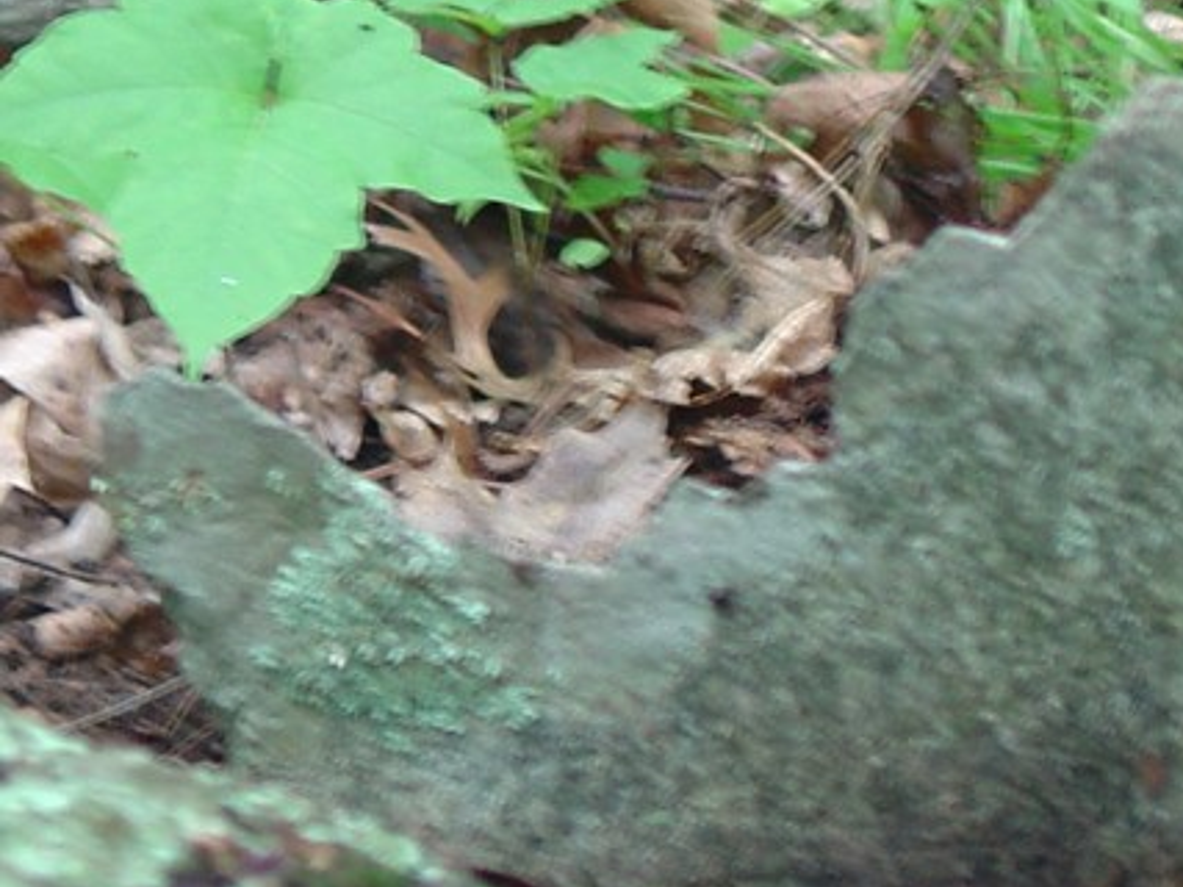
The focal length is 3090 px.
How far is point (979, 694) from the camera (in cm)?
67.1
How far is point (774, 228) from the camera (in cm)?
98.9
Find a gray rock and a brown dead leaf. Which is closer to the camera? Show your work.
Gray rock: at (971, 613), depth ≈ 67.1 cm
Brown dead leaf: at (552, 492), depth ≈ 82.2 cm
Depths: 67.1 < 82.2
Closer: gray rock
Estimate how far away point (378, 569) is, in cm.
69.7
